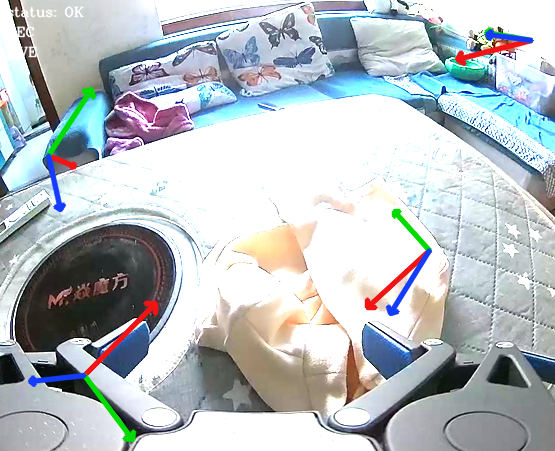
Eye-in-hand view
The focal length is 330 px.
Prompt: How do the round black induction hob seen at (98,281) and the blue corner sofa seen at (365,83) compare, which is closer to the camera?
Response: round black induction hob

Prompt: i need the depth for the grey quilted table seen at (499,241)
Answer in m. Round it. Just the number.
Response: 0.32

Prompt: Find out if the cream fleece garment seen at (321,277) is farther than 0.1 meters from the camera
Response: yes

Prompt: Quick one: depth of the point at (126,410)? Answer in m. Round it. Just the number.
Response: 0.06

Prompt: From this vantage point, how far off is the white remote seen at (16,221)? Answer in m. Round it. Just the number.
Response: 0.42

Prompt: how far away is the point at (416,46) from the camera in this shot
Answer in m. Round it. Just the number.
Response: 1.83

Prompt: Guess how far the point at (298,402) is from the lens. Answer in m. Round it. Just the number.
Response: 0.20

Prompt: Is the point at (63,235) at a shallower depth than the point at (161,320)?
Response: no

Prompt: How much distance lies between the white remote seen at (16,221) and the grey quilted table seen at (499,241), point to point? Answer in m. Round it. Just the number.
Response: 0.70

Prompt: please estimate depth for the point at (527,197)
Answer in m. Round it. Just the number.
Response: 0.38

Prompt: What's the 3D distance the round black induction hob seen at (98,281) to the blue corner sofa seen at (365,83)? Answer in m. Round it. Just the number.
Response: 1.75

